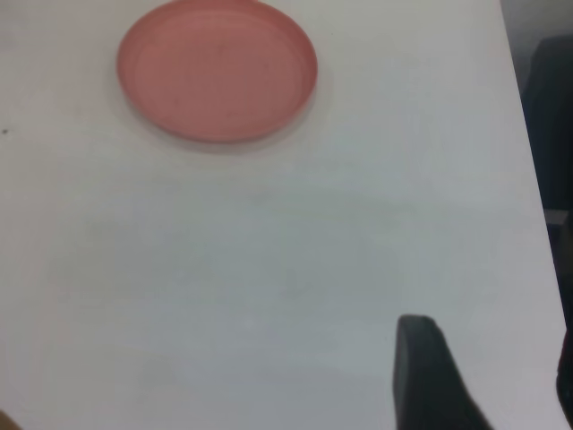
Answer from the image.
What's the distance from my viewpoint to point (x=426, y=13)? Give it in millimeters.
658mm
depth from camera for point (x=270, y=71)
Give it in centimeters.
58.4cm
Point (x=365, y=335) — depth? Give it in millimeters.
446mm
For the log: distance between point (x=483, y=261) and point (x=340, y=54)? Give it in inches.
10.9in
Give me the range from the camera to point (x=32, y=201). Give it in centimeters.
48.2cm
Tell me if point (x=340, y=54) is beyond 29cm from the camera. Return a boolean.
true
